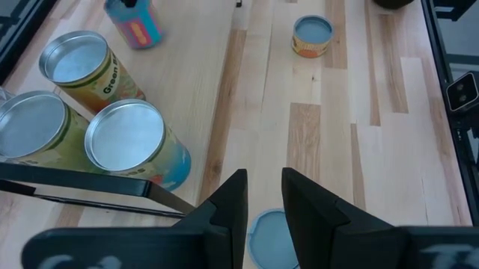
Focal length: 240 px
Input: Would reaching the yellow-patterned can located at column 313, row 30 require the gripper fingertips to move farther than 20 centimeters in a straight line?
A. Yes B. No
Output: A
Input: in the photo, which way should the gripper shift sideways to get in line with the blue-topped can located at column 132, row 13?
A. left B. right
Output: A
